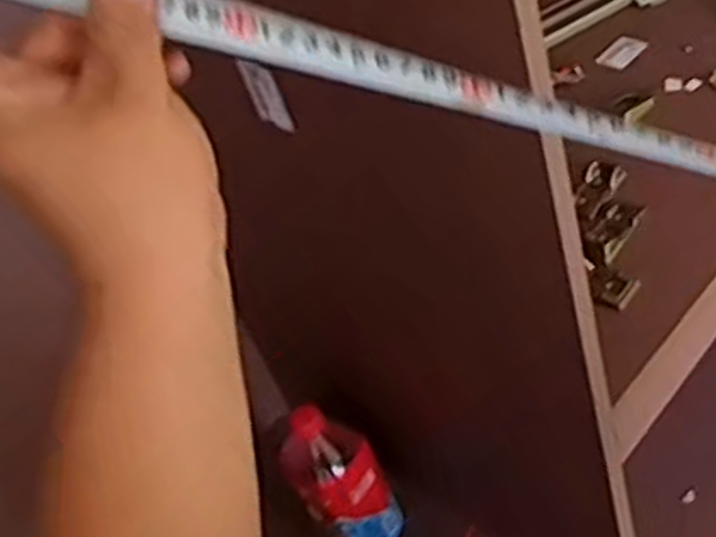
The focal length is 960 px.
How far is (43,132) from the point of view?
39.7 centimetres

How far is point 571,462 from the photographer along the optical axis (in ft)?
3.70

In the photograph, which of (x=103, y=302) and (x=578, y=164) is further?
(x=578, y=164)

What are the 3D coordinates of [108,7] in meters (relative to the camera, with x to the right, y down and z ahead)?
(-0.093, -0.103, 0.405)

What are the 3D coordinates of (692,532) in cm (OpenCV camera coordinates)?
(54.9, 44.1, 154.1)

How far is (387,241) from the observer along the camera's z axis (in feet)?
3.87

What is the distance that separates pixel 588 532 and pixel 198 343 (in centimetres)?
80.4

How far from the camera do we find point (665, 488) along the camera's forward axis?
5.354 feet

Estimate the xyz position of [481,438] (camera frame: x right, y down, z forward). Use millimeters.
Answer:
(149, 201, 1155)

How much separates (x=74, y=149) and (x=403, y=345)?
2.710ft

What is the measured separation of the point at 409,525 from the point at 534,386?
0.700 ft

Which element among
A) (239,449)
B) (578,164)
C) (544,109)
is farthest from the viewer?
(578,164)

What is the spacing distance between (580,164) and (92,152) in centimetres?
68.8

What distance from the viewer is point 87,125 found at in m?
0.40

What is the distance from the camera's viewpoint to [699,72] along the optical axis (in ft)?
3.42

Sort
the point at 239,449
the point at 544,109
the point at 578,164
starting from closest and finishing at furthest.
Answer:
the point at 544,109
the point at 239,449
the point at 578,164

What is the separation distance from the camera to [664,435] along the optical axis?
164.5 cm

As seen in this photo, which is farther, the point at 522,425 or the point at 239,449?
the point at 522,425

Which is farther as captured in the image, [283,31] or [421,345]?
[421,345]

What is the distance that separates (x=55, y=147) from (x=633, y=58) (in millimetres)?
853

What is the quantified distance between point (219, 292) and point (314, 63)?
0.11m

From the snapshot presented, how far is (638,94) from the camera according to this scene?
1031 millimetres

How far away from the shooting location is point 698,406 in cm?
167.4
